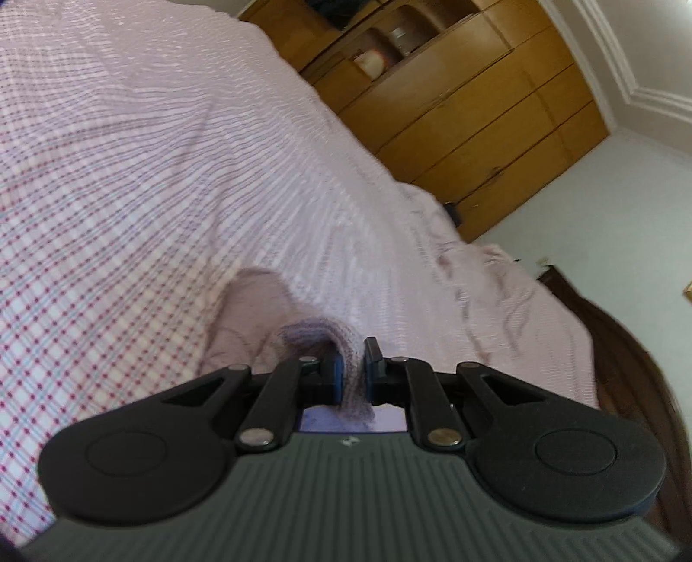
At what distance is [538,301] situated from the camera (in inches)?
48.05

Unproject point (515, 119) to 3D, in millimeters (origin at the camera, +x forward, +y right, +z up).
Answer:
(2571, 1622, 1496)

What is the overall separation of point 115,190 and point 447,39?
3075 mm

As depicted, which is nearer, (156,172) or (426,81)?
(156,172)

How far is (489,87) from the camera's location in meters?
2.423

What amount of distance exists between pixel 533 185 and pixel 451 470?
3.549 m

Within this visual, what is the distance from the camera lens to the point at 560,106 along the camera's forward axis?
2.466 meters

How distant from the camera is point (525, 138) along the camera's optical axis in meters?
2.659

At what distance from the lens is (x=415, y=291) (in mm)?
574

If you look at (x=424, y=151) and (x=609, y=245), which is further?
(x=424, y=151)

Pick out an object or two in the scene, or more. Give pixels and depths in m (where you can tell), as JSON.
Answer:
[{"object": "small dusty-pink knit garment", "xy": [253, 320]}, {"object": "checked bedspread", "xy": [130, 182], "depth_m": 0.166}]

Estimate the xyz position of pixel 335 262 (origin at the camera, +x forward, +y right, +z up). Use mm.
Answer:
(361, -13, 13)

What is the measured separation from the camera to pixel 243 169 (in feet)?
1.016

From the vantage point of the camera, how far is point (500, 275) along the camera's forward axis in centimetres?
141.9

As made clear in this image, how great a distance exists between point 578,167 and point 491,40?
5.562 feet

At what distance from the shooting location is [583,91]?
7.680 ft

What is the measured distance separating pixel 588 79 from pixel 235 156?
12.424 ft
